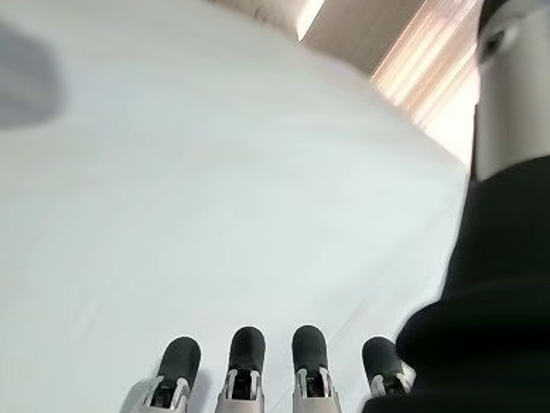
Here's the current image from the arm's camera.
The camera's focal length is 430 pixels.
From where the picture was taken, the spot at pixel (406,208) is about 52.7 centimeters away.
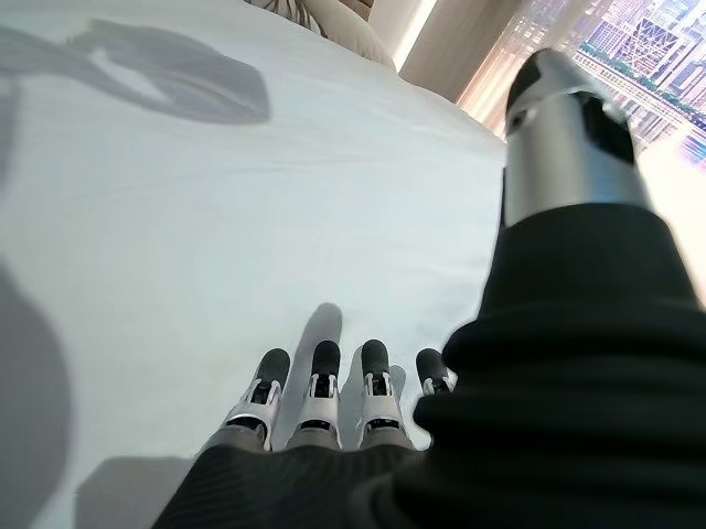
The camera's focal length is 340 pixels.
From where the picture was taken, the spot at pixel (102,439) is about 11.7 centimeters away.
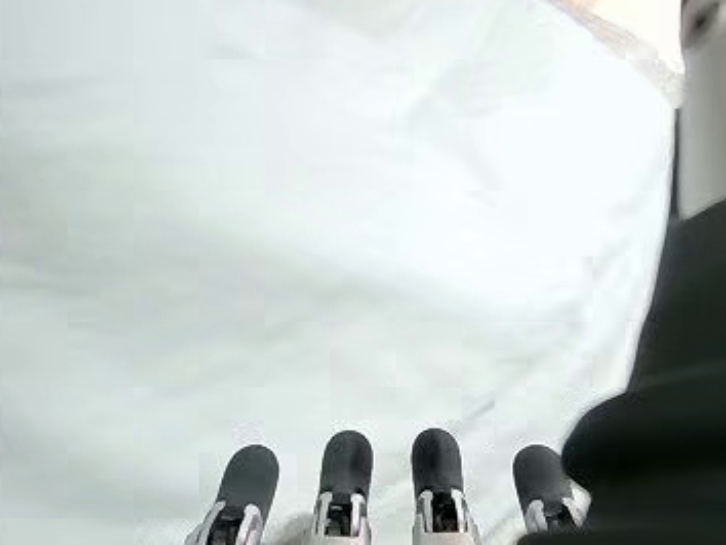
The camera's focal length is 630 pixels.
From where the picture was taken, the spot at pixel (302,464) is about 24.4 centimeters away.
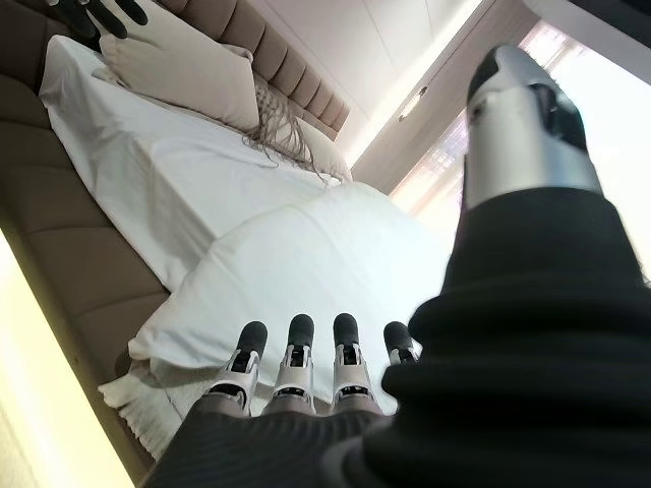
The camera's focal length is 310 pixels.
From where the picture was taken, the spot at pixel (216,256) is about 51.1 centimeters away.
